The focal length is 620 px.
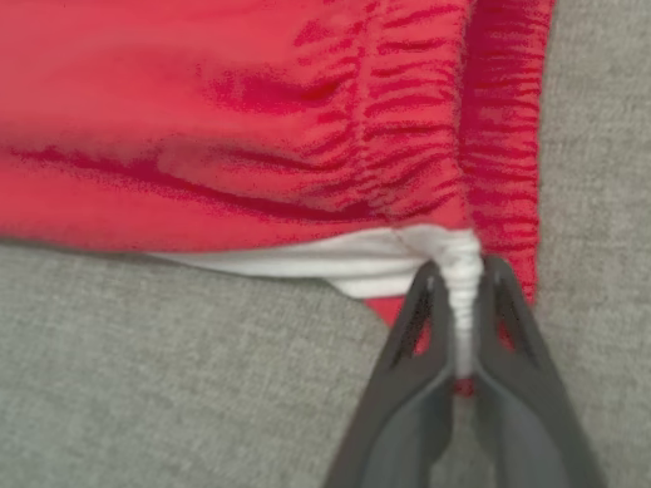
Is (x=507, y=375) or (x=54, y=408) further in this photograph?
(x=54, y=408)

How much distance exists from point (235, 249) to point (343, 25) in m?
0.049

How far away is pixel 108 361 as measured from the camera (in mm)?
132

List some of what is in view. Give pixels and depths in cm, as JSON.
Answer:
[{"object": "elastic waistband", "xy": [442, 103], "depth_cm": 10.6}]

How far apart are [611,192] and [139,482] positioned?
0.096 meters

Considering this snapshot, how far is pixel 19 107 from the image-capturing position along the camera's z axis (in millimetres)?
163

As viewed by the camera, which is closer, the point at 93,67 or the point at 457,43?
the point at 457,43

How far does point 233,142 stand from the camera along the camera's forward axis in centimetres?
12.6

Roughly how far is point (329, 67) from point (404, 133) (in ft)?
0.083

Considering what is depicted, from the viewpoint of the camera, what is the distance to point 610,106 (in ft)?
0.345

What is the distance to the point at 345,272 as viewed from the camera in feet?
0.372

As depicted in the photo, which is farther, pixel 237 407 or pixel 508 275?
pixel 237 407

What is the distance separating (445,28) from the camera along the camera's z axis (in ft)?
0.361

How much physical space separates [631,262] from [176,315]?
0.281 ft

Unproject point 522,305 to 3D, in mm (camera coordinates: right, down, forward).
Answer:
(27, 9, 83)

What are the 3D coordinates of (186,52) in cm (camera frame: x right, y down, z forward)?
(-3.0, -4.3, 14.4)

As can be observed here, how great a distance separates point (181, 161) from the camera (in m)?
0.136

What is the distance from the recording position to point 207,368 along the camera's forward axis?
12.0 cm
